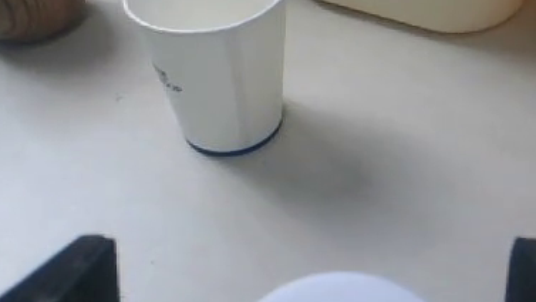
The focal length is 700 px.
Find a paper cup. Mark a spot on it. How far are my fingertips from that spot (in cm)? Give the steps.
Where the fingertips would meet: at (315, 284), depth ≈ 12.0 cm
Paper cup: at (205, 6), depth ≈ 35.4 cm
Ahead = object depth - fingertip depth = 35.4 - 12.0 = 23.4 cm
Right of the fingertips ≈ -5.7 cm
Down from the fingertips ≈ -7.8 cm
Straight-line distance = √(ahead² + right² + down²) = √(23.4² + (-5.7)² + (-7.8)²) = 25.3 cm
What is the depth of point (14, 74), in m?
0.409
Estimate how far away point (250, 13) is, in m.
0.357
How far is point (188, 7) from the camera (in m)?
0.349
